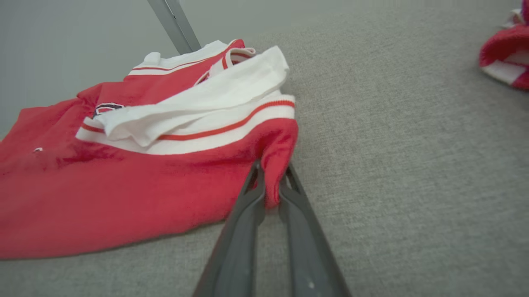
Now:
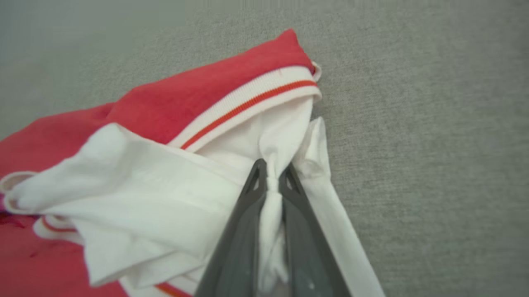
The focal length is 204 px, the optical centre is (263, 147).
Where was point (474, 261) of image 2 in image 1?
[412, 256]
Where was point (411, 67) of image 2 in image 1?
[354, 102]
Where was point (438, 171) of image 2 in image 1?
[377, 182]
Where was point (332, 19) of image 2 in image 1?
[294, 69]
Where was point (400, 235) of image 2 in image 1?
[347, 239]
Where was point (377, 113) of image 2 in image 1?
[327, 140]
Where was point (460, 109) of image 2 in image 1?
[394, 131]
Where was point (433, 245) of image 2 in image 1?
[376, 245]
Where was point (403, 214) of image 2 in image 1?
[349, 220]
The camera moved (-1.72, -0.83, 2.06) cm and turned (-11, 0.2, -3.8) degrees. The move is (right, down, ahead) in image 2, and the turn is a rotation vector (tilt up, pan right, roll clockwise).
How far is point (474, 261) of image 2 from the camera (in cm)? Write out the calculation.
In image 1: (412, 256)
Lens distortion: too large to triangulate
Estimated depth ≈ 6.8 cm
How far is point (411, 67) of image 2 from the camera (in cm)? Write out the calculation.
In image 1: (354, 102)
Lens distortion: small
Without the rotation = (354, 102) rotated by (11, -0.2, 3.8) degrees = (363, 65)
Disparity in x = 363 − 411 = -48 px
Pixels from centre = 363 − 263 = 100 px
Depth = (focal length × move right − pixels from centre × move ahead) / disparity = (204 × (-1.72) − 100 × 2.06) / (-48) = (-350.88 − 206) / (-48) = -556.88 / (-48) = 11.6 cm
